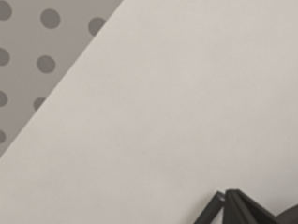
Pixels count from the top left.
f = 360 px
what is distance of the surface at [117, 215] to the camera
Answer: 197 mm
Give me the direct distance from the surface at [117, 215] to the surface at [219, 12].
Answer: 117 mm
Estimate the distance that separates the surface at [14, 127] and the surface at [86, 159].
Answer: 39 mm
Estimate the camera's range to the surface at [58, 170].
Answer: 182 mm
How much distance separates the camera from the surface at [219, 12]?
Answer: 155 mm
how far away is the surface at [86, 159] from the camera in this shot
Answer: 181 mm
